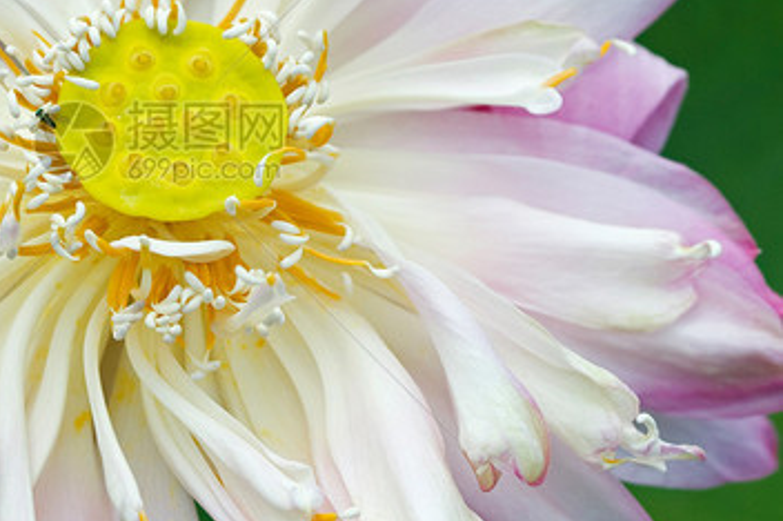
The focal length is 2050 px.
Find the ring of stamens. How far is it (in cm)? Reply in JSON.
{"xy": [172, 214], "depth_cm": 26.6}
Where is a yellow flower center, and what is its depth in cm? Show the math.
Position in the image: (172, 123)
Endpoints: (56, 128), (285, 116)
Size in pixels = sqrt((285 - 56)^2 + (128 - 116)^2) = 229 px
Actual size ≈ 3.0 cm
Depth = focal length * actual size / size in pixels = 2050 * 3.0 / 229 = 26.9 cm
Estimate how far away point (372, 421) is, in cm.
25.6
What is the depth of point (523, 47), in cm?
26.9
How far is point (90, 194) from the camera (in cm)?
26.8
